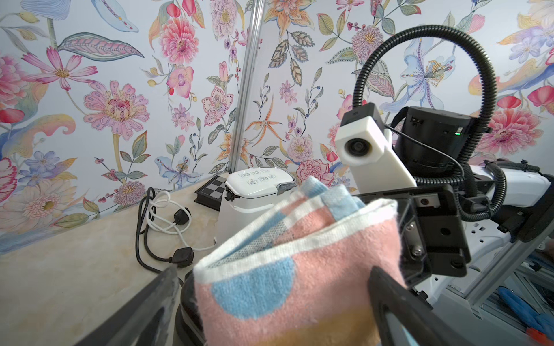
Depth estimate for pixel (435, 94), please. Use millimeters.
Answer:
I'd estimate 572mm.
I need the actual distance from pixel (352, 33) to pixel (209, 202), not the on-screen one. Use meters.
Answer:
Close to 0.733m.
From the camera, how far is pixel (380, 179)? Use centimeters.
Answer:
17.2cm from the camera.
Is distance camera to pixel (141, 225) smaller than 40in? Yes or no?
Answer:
Yes
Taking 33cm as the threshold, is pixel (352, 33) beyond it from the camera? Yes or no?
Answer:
Yes
